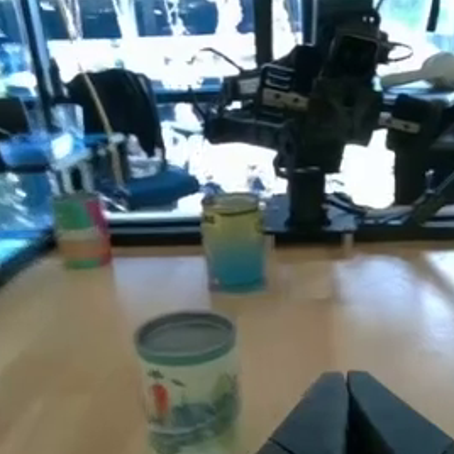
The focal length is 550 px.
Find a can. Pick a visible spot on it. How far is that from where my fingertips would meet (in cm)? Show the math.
Where the fingertips would meet: pixel (341, 395), depth ≈ 11.0 cm
Can: pixel (187, 339), depth ≈ 34.6 cm
Ahead = object depth - fingertip depth = 34.6 - 11.0 = 23.6 cm
Right of the fingertips ≈ -7.5 cm
Down from the fingertips ≈ 0.6 cm
Straight-line distance = √(ahead² + right² + down²) = √(23.6² + (-7.5)² + 0.6²) = 24.8 cm
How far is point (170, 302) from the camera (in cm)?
59.0
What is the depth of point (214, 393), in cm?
33.6
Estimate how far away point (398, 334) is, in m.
0.51
